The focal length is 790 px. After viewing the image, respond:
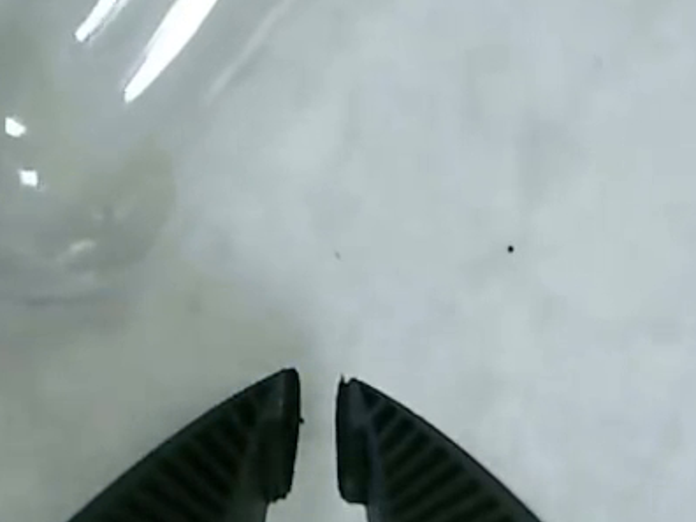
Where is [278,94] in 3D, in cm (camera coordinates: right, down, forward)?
(-1.1, -2.7, 13.1)

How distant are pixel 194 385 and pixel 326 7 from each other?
0.215ft

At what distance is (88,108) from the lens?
12.7cm

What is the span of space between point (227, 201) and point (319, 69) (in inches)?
1.02

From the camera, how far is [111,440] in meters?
0.132

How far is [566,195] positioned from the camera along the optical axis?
0.137 m

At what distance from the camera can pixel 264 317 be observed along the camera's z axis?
133 millimetres

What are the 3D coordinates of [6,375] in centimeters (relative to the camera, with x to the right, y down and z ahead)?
(-5.6, 1.9, 13.0)

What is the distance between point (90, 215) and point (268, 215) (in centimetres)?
2.8

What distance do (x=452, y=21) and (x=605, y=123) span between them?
31mm

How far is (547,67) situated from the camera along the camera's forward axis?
0.135 metres

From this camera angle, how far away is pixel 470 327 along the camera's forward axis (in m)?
0.137

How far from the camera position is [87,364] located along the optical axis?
131 millimetres

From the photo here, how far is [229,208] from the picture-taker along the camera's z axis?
13.1 centimetres

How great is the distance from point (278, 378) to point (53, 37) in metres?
0.064

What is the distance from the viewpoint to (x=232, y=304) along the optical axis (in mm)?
133

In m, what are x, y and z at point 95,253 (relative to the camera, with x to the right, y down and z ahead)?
(-0.041, -0.001, 0.130)

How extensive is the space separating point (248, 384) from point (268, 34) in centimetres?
5.7
